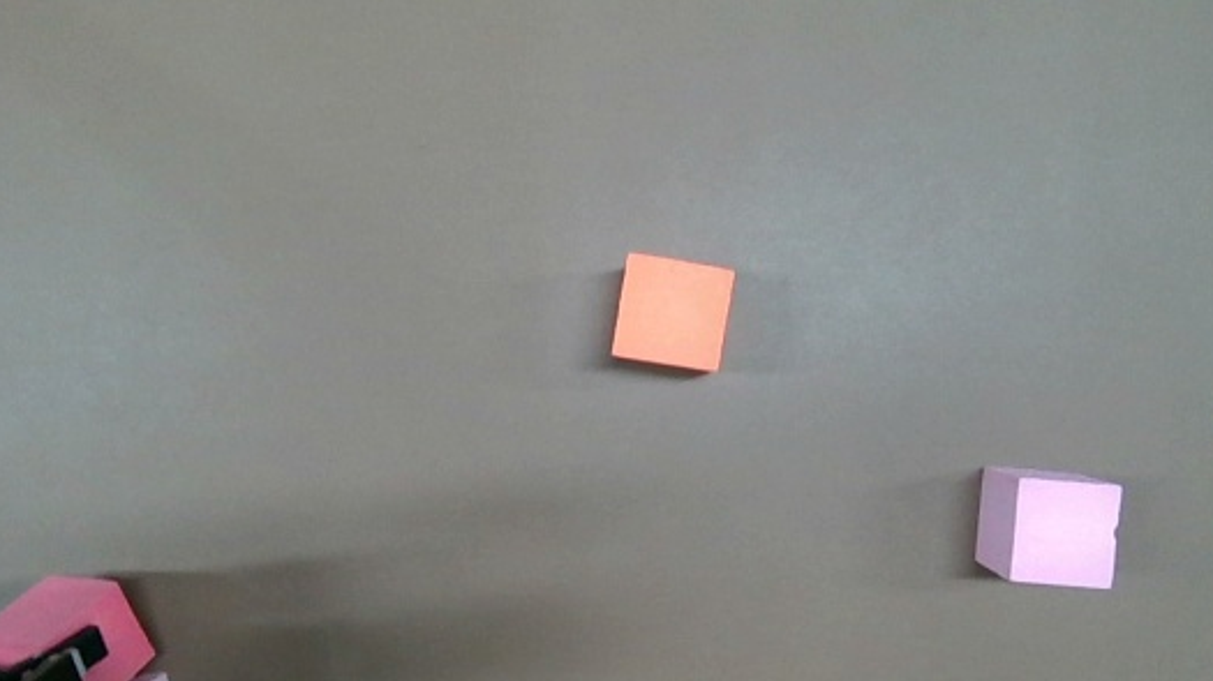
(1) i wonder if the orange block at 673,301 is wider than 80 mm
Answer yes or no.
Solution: no
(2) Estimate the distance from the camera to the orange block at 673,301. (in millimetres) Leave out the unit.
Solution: 510
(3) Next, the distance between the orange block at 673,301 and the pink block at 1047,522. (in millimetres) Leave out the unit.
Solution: 251
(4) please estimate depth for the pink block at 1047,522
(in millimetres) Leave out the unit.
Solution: 514
